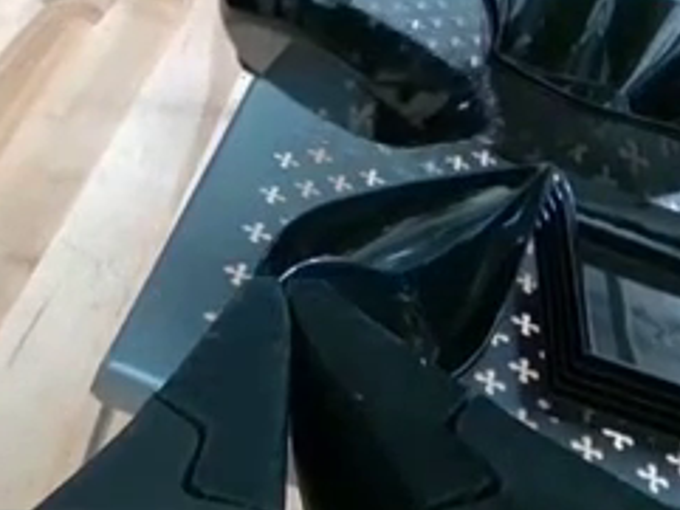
How far is the glossy teardrop plate at (619, 52) located from point (317, 359)?
(a) 46.4 inches
(b) 17.2 inches
(c) 28.2 inches
(d) 10.4 inches
Answer: d
How much more distant than point (181, 494) is point (317, 359)?
(a) 1.1 inches
(b) 0.6 inches
Answer: a
Find the difference in distance from the camera, point (675, 488) versus point (277, 26).
(a) 1.0 inches
(b) 1.8 inches
Answer: b
